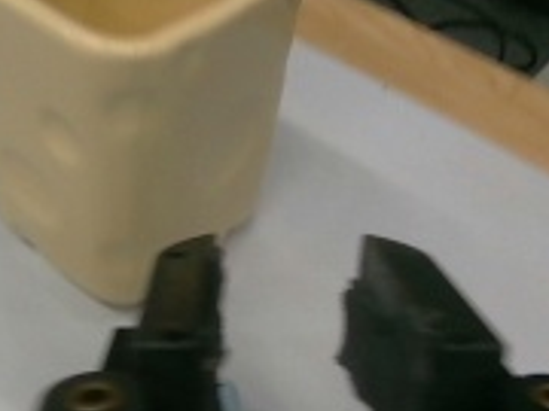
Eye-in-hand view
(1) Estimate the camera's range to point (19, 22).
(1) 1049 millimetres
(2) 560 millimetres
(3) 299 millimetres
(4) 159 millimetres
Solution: (4)
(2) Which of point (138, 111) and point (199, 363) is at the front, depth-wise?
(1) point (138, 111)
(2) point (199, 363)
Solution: (2)
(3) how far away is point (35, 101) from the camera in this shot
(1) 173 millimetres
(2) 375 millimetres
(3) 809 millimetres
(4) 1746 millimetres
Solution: (1)
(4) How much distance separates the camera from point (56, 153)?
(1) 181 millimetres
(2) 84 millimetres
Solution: (1)
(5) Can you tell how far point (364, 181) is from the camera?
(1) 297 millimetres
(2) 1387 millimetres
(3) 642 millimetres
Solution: (1)
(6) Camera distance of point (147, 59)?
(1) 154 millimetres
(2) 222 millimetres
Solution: (1)
